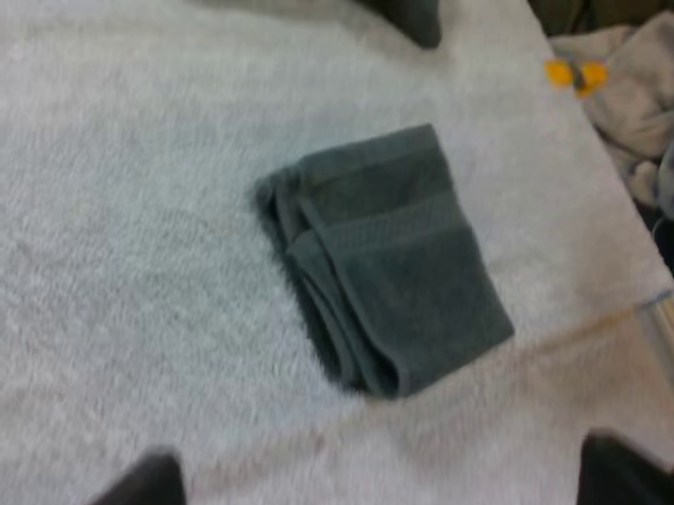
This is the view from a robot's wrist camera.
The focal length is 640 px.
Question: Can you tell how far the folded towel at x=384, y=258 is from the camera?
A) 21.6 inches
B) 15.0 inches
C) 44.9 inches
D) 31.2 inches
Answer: B

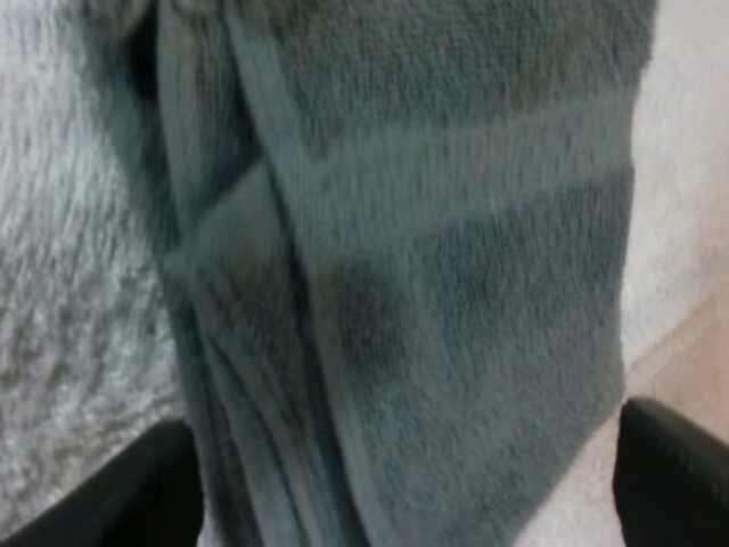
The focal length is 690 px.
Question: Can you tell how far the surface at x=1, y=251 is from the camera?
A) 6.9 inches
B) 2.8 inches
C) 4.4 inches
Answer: C

